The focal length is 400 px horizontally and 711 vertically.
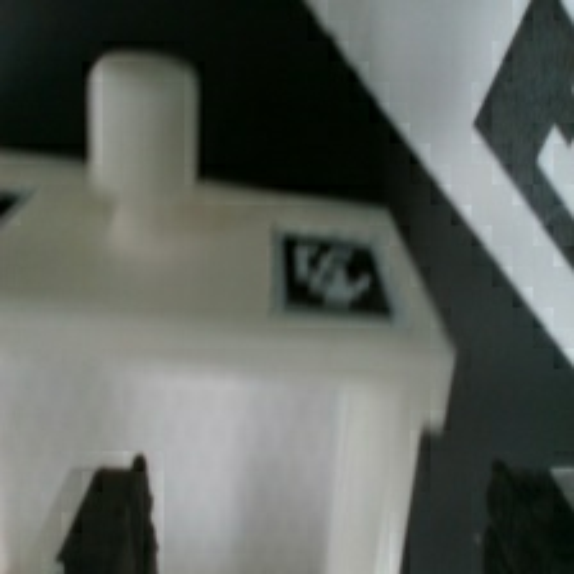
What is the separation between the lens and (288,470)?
119 mm

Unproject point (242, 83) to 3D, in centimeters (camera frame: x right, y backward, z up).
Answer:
(-1.2, -9.7, 2.7)

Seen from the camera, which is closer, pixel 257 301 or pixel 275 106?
pixel 257 301

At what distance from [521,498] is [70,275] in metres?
0.083

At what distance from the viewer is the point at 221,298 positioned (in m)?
0.069

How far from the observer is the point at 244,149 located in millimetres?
101

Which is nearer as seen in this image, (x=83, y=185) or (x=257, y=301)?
(x=257, y=301)

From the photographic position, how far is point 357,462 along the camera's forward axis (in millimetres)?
98

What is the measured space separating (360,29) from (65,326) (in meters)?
0.071

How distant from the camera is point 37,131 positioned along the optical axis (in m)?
0.097

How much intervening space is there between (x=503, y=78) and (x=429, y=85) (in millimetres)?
18

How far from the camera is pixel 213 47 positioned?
0.095m

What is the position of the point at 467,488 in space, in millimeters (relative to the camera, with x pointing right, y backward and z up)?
(56, -128, -36)

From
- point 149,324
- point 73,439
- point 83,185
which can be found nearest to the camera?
point 149,324

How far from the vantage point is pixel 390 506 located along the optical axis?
0.074 metres

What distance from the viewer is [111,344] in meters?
0.062

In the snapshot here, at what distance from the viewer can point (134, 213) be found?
0.074 metres

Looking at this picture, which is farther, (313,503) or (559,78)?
(313,503)

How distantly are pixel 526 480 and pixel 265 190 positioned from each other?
67 mm

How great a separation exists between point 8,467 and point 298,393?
0.269 ft

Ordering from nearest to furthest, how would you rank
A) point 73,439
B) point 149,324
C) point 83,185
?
point 149,324, point 83,185, point 73,439

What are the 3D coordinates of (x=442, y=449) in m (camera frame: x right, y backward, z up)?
(0.046, -0.124, -0.029)
